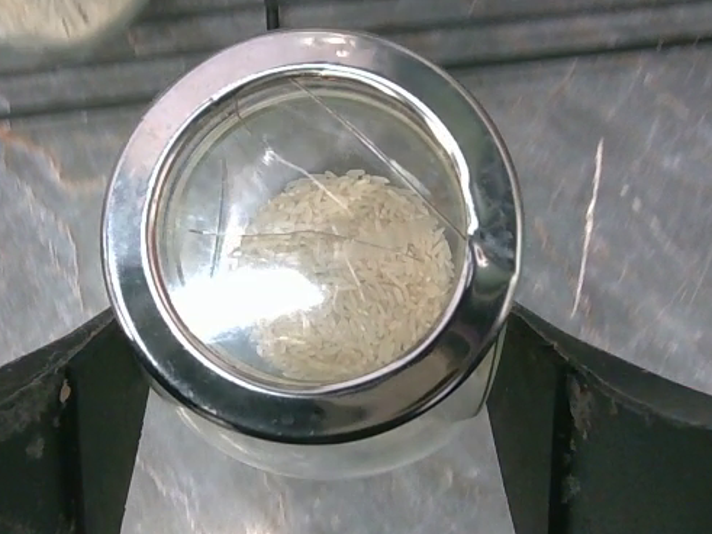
Q1. What depth does the camera see the surface at (690, 74) at?
A1. The surface at (690, 74) sits about 227 mm away.

Q2. the depth at the surface at (685, 440)?
A2. Around 67 mm.

Q3. Need to know if the surface at (119, 470) is further from the camera than the surface at (550, 164). (yes/no)
A3. no

Q4. How far off is the surface at (222, 71) from whoever took this picture?
A4. 112 mm from the camera.

Q5. Could you work out the distance between the surface at (685, 440) and the surface at (550, 164)?
A5. It comes to 172 mm.

